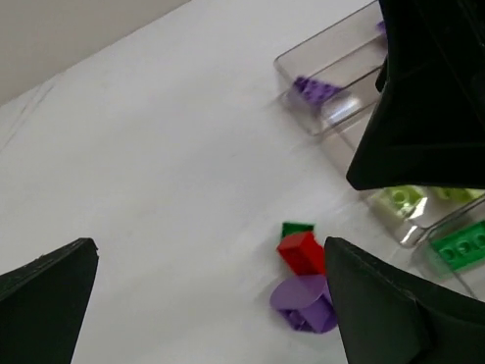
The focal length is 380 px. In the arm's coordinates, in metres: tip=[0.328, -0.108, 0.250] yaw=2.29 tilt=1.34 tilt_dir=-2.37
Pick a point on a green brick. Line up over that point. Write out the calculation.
Green brick: at (472, 244)
Going straight down, the gripper lands at: (271, 328)
Error right in the picture ≈ 0.188 m
Error up in the picture ≈ 0.064 m
Picture right, in the arm's axes = (cos(yaw), sin(yaw)) = (cos(2.29), sin(2.29)) = (-0.659, 0.752)
Picture up, in the arm's axes = (-sin(yaw), cos(yaw)) = (-0.752, -0.659)
Move = error right * picture right + error up * picture up = 0.188 * (-0.659, 0.752) + 0.064 * (-0.752, -0.659) = (-0.172, 0.099) m
Goal = tip + move = (0.328, -0.108) + (-0.172, 0.099) = (0.156, -0.009) m
Distance to move = sqrt((-0.172)^2 + 0.099^2) = 0.198 m
Lined up before moving (within 0.02 m)? 0.198 >= 0.02, so no
